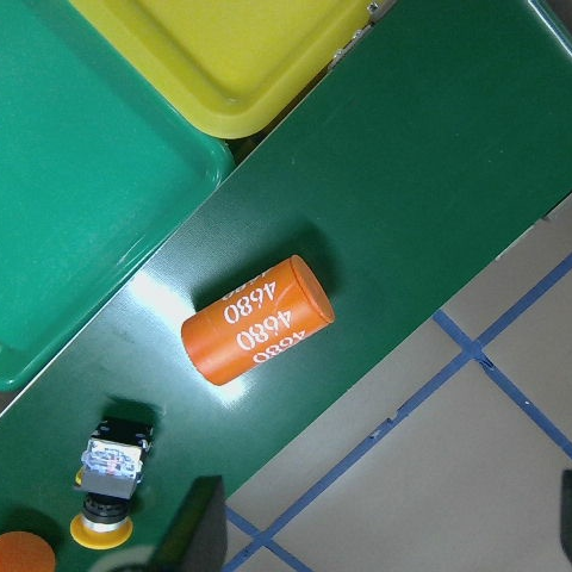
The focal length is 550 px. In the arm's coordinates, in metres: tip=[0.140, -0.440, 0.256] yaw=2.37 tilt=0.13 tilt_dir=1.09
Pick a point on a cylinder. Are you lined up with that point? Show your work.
Cylinder: pixel (280, 306)
Where the gripper would land: (355, 305)
Error right in the image ~ -0.044 m
Error up in the image ~ 0.010 m
Image right, in the arm's axes = (cos(yaw), sin(yaw)) = (cos(2.37), sin(2.37)) = (-0.717, 0.697)
Image up, in the arm's axes = (-sin(yaw), cos(yaw)) = (-0.697, -0.717)
Move = error right * image right + error up * image up = -0.044 * (-0.717, 0.697) + 0.010 * (-0.697, -0.717) = (0.025, -0.038) m
Target = tip + move = (0.140, -0.440) + (0.025, -0.038) = (0.165, -0.478) m
Distance to move = sqrt(0.025**2 + (-0.038)**2) = 0.045 m
Lined up (within 0.02 m)? 0.045 >= 0.02, so no
